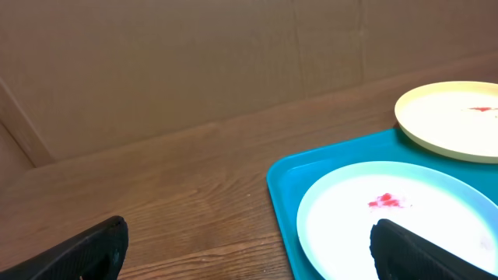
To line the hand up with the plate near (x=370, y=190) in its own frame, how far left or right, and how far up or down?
right by 14.6 cm, down by 11.7 cm
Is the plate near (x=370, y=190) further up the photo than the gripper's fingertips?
yes
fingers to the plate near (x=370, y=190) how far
25.8 cm
